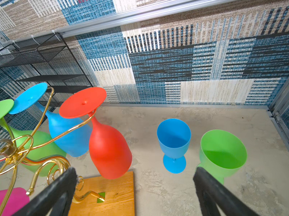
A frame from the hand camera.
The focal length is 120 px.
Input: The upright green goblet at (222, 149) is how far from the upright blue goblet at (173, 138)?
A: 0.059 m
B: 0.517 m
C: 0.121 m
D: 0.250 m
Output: C
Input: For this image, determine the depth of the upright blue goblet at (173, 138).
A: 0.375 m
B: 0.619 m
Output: A
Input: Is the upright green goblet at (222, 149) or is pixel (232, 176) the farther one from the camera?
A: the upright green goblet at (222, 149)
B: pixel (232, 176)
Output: B
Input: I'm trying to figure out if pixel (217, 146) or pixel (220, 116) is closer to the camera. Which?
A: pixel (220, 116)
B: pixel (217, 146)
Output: B
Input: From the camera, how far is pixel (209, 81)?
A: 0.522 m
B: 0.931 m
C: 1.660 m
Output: A
